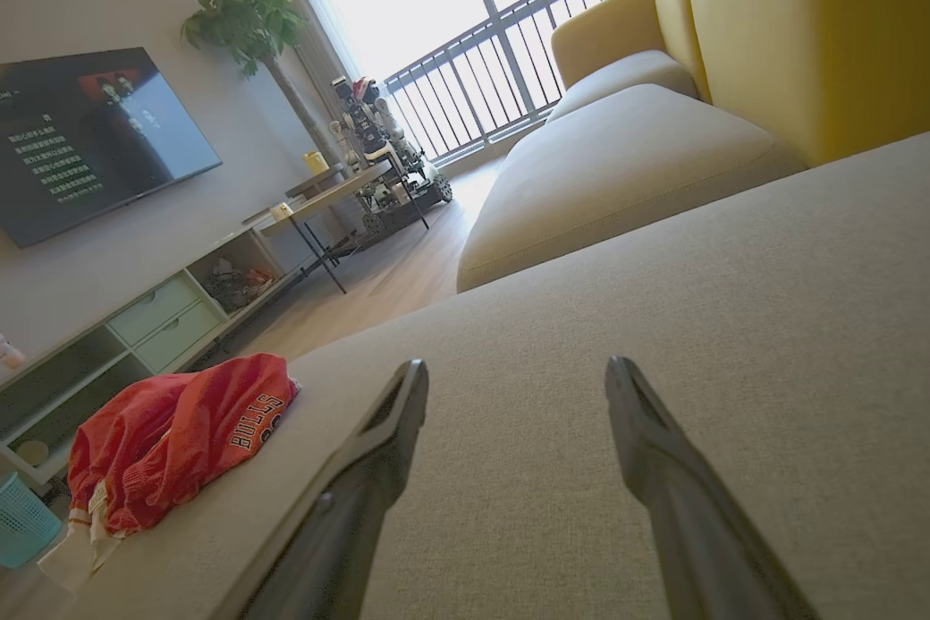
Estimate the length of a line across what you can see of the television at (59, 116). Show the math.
Real size ≈ 79.9 cm
Edges: (35, 60), (102, 215)
Apparent size = √((102 - 35)² + (215 - 60)²) = 169 px
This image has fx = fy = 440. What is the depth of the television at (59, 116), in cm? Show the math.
Distance from the camera = focal length · real size / apparent size = 440 · 79.9 / 169 = 208.0 cm
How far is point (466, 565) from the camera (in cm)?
22.9
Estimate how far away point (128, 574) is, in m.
0.370
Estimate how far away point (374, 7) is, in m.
3.719
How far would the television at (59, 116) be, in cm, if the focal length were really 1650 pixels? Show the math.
Distance from the camera = focal length · real size / apparent size = 1650 · 79.9 / 169 = 780.1 cm
